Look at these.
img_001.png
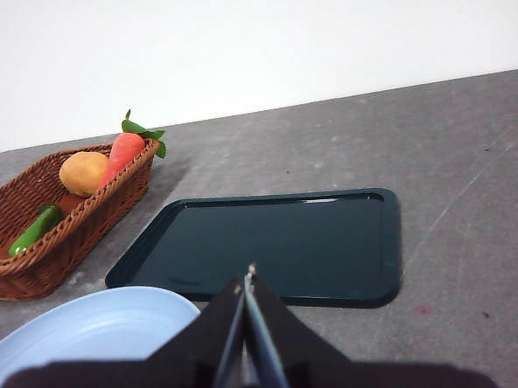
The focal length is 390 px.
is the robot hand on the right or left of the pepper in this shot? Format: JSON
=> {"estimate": "right"}
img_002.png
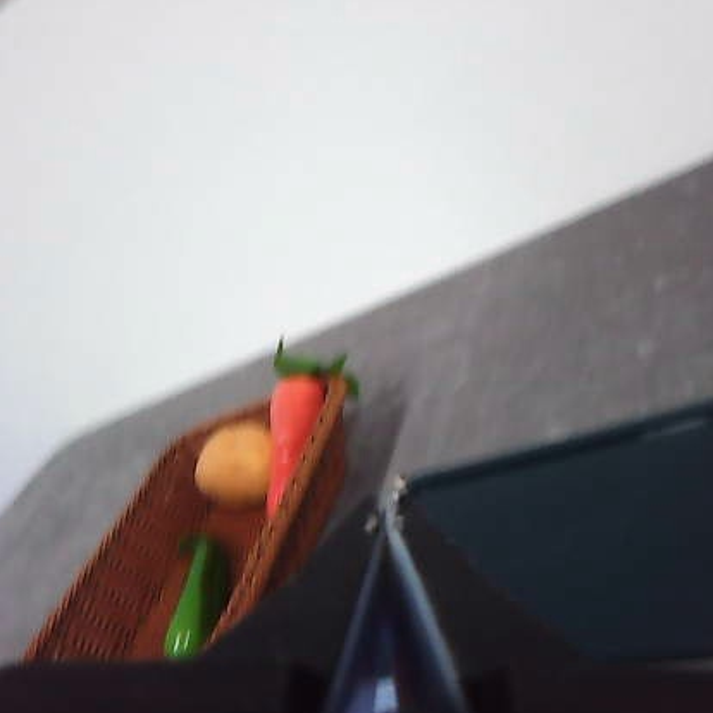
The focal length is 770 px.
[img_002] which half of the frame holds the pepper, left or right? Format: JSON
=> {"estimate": "left"}
